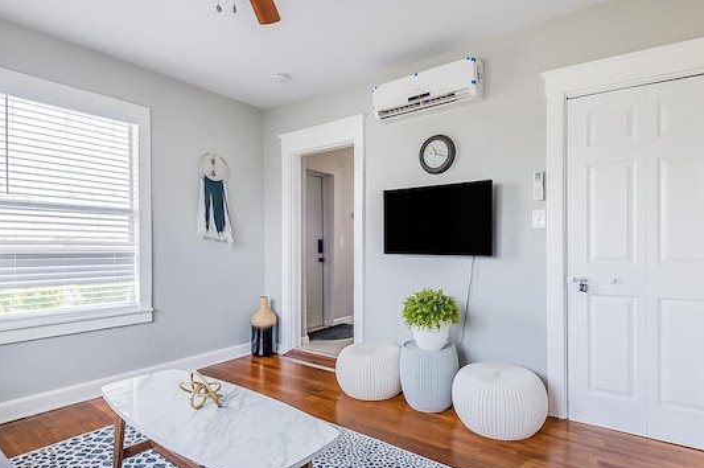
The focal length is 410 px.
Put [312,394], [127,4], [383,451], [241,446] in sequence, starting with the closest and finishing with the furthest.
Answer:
[241,446] → [383,451] → [127,4] → [312,394]

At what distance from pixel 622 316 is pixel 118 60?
3974mm

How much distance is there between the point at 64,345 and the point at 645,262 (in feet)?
12.5

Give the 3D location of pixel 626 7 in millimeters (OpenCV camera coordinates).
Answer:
(1604, -1317, 2325)

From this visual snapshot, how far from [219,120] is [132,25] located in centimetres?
126

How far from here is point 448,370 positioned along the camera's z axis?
2627 millimetres

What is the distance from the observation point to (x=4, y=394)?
2.71 metres

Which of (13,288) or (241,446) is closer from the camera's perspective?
(241,446)

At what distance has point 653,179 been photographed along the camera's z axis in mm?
2223

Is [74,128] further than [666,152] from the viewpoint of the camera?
Yes

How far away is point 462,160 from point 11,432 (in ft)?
11.0

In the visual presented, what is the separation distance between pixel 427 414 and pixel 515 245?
127cm

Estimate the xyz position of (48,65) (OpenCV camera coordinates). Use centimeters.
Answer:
(-206, -114, 295)

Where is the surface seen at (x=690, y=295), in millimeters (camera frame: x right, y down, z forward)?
(1857, 337, 2114)

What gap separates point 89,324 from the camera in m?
3.07

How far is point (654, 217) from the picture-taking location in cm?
222

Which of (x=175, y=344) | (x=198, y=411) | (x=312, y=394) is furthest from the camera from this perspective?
(x=175, y=344)

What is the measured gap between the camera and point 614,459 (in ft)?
6.54

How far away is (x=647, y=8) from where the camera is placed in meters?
2.26

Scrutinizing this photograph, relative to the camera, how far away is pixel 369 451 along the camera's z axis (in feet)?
7.10

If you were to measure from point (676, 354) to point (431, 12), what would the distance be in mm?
2463

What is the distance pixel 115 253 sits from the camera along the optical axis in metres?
3.25

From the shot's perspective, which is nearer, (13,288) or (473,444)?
(473,444)
